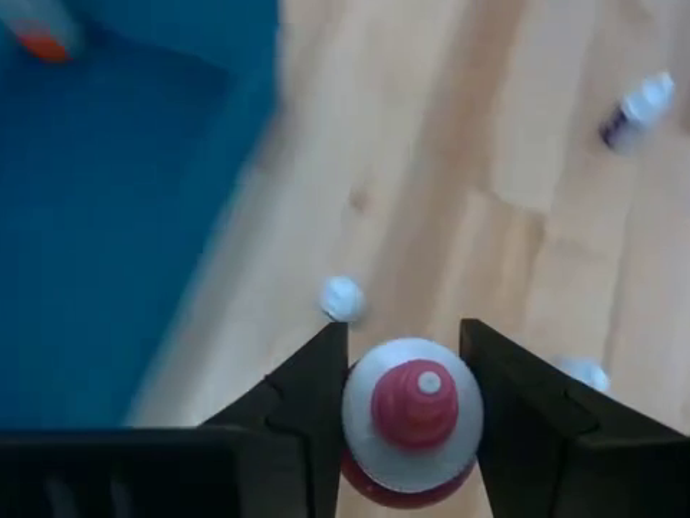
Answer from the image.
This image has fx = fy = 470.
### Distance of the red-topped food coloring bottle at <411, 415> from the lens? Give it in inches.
3.0 in, roughly.

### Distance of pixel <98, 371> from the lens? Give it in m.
About 0.231 m from the camera.

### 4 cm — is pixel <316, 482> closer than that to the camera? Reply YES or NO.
NO

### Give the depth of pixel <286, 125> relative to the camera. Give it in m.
Estimated at 0.273 m.

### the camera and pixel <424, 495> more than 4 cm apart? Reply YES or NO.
YES

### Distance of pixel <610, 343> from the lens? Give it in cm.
The depth is 23.2 cm.

